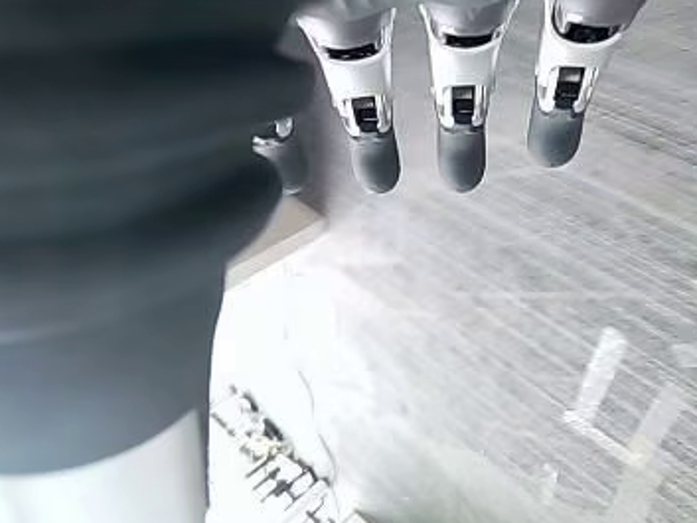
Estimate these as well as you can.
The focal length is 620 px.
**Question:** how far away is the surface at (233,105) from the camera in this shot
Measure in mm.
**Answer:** 63

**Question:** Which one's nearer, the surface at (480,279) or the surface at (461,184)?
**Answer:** surface at (461,184)

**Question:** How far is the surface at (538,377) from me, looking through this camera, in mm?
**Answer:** 1120

